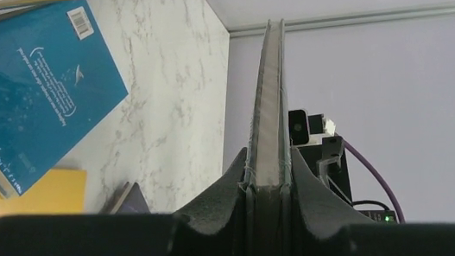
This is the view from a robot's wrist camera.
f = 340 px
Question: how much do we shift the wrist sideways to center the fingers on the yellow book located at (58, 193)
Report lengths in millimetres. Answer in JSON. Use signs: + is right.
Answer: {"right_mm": -248}

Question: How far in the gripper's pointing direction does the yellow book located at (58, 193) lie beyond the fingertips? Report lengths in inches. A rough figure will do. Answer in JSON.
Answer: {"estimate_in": 4}

